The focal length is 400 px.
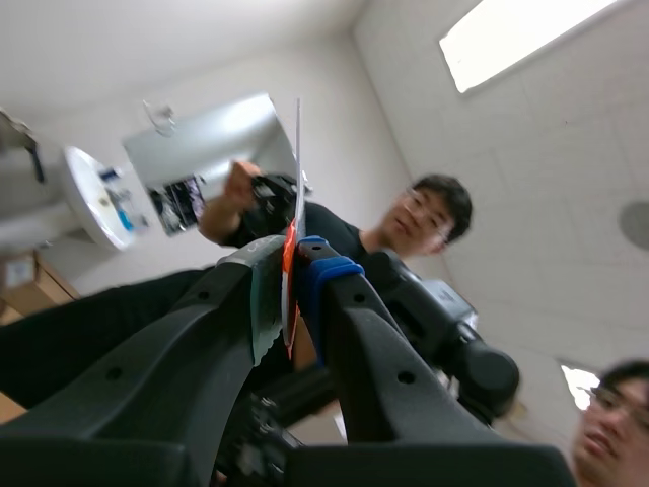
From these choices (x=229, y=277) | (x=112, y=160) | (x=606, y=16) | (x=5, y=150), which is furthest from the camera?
(x=112, y=160)

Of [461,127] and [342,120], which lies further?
[342,120]

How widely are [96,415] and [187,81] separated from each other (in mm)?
2407

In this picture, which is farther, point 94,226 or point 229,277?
point 94,226

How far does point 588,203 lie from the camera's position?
1.442 meters

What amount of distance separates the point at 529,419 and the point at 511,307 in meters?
0.962

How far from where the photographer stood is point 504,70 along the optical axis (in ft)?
4.909

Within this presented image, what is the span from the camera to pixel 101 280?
2130 mm

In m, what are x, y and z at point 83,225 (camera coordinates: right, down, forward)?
(-1.147, -0.072, 1.821)

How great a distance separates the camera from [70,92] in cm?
184.4

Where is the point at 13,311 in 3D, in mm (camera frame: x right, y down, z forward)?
(-1399, 312, 1724)

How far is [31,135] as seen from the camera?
1858mm

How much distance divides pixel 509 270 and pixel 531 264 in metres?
0.183

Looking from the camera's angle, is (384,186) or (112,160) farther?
(384,186)

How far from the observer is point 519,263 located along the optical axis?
195.0cm

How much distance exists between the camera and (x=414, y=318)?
0.692 meters

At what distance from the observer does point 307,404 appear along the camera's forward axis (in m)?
0.693

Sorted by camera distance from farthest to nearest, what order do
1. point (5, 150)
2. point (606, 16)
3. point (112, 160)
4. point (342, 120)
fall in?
point (342, 120)
point (112, 160)
point (5, 150)
point (606, 16)

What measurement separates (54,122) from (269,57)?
1.182 meters

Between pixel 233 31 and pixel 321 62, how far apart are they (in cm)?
61.5

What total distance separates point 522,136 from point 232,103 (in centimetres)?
154.4

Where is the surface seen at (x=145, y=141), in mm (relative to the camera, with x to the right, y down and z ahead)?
(-1032, -555, 2191)

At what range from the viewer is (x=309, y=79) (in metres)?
2.325
